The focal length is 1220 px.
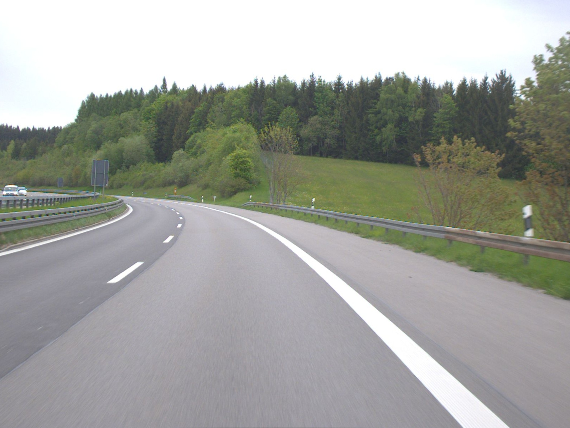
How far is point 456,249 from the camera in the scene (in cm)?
2966

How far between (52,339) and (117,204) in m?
64.3

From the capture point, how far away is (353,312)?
1549 centimetres

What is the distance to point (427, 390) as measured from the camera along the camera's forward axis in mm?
9371

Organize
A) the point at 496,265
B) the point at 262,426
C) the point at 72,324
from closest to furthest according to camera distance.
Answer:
the point at 262,426
the point at 72,324
the point at 496,265

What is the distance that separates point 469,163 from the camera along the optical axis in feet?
212

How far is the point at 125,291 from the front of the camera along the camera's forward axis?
18.4 m

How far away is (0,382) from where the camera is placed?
9712 mm

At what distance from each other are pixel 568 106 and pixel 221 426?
33.0 meters

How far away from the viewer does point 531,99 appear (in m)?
41.5

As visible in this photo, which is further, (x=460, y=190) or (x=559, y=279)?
(x=460, y=190)

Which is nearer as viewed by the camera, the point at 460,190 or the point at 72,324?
the point at 72,324

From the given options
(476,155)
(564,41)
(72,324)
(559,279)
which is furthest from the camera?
(476,155)

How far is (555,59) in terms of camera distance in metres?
43.0

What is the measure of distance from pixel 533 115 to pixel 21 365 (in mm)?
32776

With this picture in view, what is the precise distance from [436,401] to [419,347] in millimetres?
3082

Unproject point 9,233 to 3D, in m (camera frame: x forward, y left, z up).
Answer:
(34.92, 7.92, -0.55)

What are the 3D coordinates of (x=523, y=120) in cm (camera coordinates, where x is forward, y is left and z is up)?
(4225, -823, 321)

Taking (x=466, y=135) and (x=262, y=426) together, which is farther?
(x=466, y=135)

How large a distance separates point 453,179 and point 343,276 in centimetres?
4417

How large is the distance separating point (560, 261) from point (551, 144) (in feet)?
61.6

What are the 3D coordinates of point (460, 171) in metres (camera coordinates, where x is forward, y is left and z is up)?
(65.35, -9.38, 2.28)

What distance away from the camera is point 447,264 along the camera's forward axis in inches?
1010
